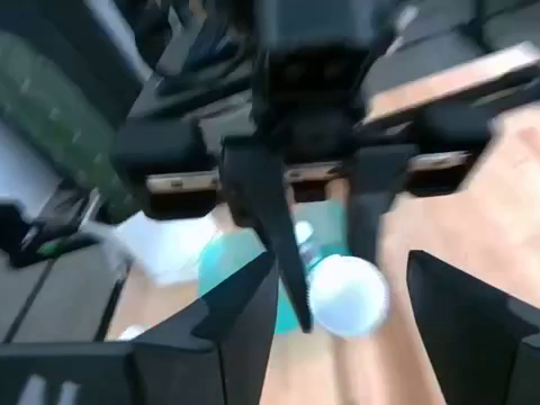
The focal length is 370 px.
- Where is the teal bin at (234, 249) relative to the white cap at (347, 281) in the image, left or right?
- left
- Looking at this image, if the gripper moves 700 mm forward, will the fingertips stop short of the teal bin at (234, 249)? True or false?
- false
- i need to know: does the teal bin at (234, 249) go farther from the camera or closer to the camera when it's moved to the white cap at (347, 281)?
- closer
